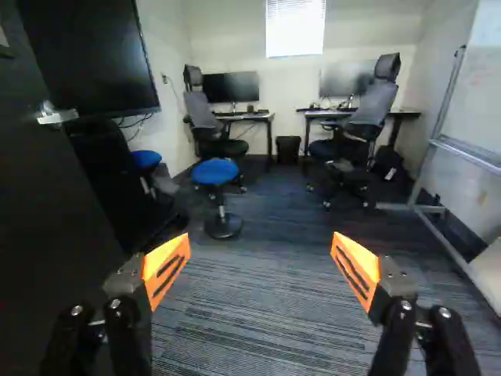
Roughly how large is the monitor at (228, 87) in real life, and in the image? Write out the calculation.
True size ≈ 79.4 cm
Edge pixels: (203, 88), (258, 86)
Size in the image = √((258 − 203)² + (88 − 86)²) = 55 px
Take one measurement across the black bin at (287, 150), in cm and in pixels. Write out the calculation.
True size ≈ 32.2 cm
Edge pixels: (277, 150), (298, 150)
Size in the image = 298 − 277 = 21 px
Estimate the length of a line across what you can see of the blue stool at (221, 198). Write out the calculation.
True size ≈ 61.6 cm
Edge pixels: (211, 159), (231, 236)
Size in the image = √((231 − 211)² + (236 − 159)²) = 80 px
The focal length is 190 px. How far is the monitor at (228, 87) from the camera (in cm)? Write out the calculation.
Distance = focal length × true size / size in the image = 190 × 79.4 / 55 = 274.3 cm
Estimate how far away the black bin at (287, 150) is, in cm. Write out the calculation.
Distance = focal length × true size / size in the image = 190 × 32.2 / 21 = 291.3 cm
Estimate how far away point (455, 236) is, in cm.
138.7
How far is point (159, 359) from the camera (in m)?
0.822
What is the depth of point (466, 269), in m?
1.028
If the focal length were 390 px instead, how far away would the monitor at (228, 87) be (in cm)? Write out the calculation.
Distance = focal length × true size / size in the image = 390 × 79.4 / 55 = 563.0 cm
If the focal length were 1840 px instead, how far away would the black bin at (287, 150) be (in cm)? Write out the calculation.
Distance = focal length × true size / size in the image = 1840 × 32.2 / 21 = 2821.3 cm
